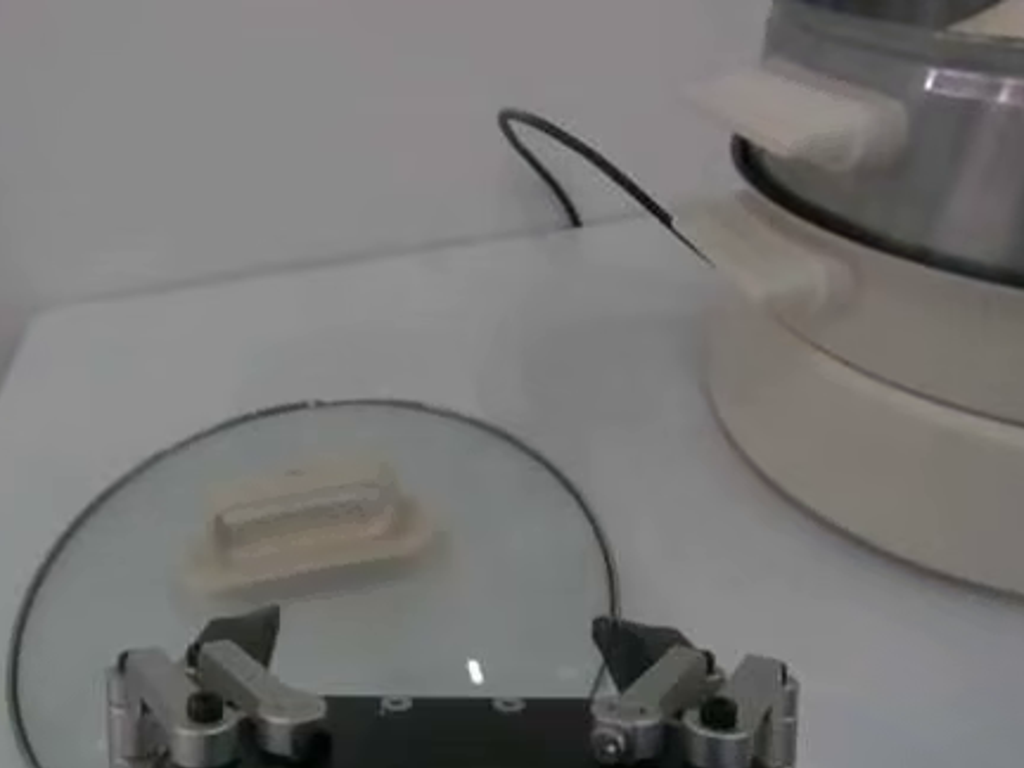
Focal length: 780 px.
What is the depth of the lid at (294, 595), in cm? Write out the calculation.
Physical size ≈ 28.1 cm
Opposite edges: (9, 692), (582, 499)
Size in the image = √((582 − 9)² + (692 − 499)²) = 605 px
Distance = focal length × physical size / size in the image = 780 × 28.1 / 605 = 36.2 cm
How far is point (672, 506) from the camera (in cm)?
39.7
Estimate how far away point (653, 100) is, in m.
0.607
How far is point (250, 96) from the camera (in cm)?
55.8
